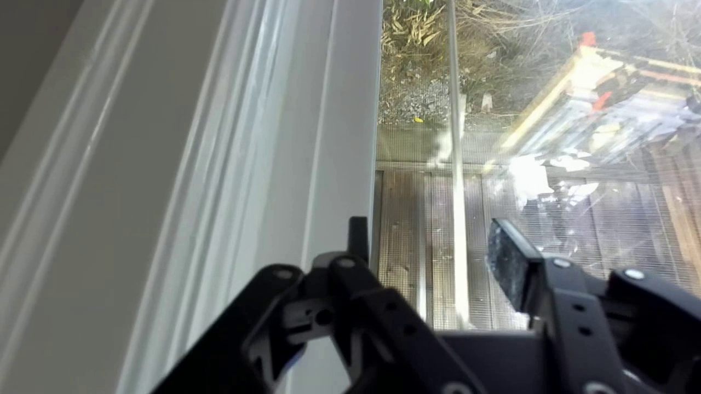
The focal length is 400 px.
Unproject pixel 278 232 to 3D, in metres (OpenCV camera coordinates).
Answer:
(-0.041, 0.019, 0.219)

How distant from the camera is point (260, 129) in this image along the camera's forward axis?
0.229m

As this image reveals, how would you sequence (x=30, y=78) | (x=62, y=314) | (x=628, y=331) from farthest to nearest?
(x=30, y=78) → (x=62, y=314) → (x=628, y=331)

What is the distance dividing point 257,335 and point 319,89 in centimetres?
20.2

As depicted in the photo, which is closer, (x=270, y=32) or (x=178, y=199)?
(x=178, y=199)

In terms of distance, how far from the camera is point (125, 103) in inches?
7.90

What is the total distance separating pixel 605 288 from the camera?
120mm

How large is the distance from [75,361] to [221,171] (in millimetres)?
97

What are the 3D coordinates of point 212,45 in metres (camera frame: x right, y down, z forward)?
(-0.076, -0.083, 0.217)

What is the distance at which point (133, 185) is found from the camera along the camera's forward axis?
18.1 cm

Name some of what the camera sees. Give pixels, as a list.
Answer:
- window [493,131]
- pale rod [458,208]

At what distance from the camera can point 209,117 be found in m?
0.201

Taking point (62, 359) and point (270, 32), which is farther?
point (270, 32)

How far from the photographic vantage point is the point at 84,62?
0.208 metres

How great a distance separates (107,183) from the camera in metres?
0.182

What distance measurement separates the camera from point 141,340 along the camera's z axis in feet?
0.514

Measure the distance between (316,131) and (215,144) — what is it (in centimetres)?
7.0

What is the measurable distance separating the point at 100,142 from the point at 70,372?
10.2 centimetres
